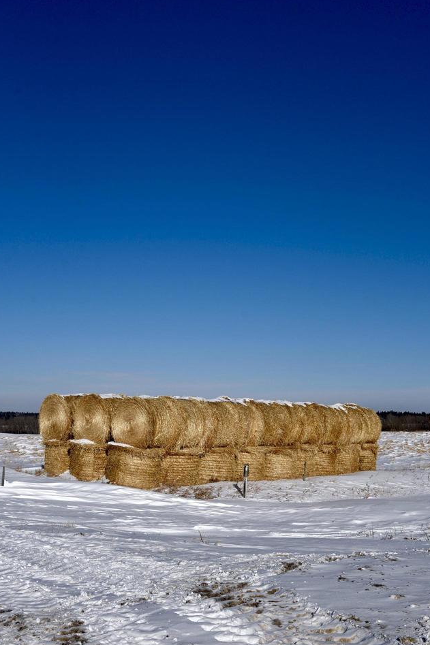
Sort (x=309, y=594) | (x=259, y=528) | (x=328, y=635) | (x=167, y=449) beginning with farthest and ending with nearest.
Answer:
(x=167, y=449)
(x=259, y=528)
(x=309, y=594)
(x=328, y=635)

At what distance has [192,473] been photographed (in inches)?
653

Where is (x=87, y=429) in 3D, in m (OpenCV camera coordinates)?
(-3.22, 2.72, 16.68)

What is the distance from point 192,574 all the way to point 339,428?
13.9 m

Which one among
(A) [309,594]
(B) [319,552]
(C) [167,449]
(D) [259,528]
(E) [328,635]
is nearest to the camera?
(E) [328,635]

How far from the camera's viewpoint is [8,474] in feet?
57.7

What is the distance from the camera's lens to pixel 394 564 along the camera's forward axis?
6884mm

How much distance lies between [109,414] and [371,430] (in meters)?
9.10

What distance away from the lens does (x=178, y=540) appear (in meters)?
9.29

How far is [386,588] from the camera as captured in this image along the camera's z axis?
5737 mm

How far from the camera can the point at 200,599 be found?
5680 mm

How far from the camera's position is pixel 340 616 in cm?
499

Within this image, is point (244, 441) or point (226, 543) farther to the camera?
point (244, 441)

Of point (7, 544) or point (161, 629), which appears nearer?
point (161, 629)

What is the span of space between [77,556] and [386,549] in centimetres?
383

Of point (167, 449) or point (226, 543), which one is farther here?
point (167, 449)

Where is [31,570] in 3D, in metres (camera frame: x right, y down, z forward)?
(-1.92, 2.60, 6.91)

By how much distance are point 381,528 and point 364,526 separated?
0.33 m

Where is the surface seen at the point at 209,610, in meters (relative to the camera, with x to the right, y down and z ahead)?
(-0.04, 2.34, 5.34)

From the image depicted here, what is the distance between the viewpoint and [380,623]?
477 cm

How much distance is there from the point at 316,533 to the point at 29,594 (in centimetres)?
570

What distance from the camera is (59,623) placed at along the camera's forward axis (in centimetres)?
512

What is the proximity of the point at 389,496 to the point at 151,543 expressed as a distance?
27.6 ft
